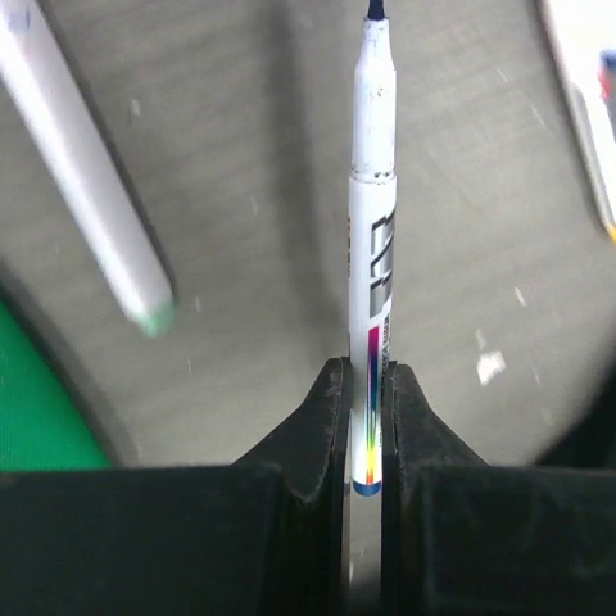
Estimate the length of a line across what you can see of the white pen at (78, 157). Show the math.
Actual size ≈ 1.3 cm
Edge pixels: (52, 171), (104, 144)
Size in the image = √((104 - 52)² + (171 - 144)²) = 59 px
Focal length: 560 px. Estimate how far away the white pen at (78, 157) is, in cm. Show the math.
Depth = focal length · actual size / size in the image = 560 · 1.3 / 59 = 12.3 cm
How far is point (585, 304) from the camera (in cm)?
18.3
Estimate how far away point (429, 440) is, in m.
0.090
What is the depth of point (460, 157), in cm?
14.9
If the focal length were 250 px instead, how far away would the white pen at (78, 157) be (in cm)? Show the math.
Depth = focal length · actual size / size in the image = 250 · 1.3 / 59 = 5.5 cm
